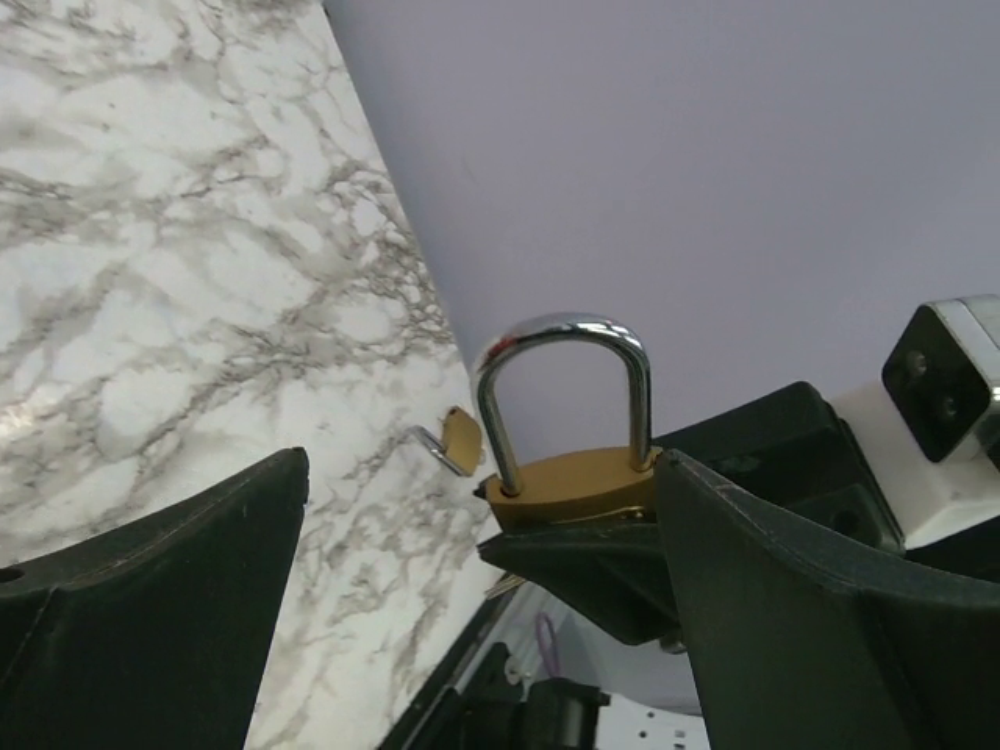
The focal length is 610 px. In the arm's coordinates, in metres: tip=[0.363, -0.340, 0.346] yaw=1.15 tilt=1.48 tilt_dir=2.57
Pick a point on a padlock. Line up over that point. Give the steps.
Padlock: at (571, 485)
Going straight down, the gripper lands: left of the picture
Gap right in the picture ≈ 0.055 m
Gap up in the picture ≈ 0.010 m
Picture right, in the arm's axes = (cos(yaw), sin(yaw)) = (cos(1.15), sin(1.15)) = (0.408, 0.913)
Picture up, in the arm's axes = (-sin(yaw), cos(yaw)) = (-0.913, 0.408)
Move = gap right * picture right + gap up * picture up = 0.055 * (0.408, 0.913) + 0.010 * (-0.913, 0.408) = (0.013, 0.054) m
Target = tip + move = (0.363, -0.340) + (0.013, 0.054) = (0.376, -0.286) m
Length of the move = sqrt(0.013^2 + 0.054^2) = 0.056 m
Lined up to begin with (within 0.02 m)? 0.056 >= 0.02, so no
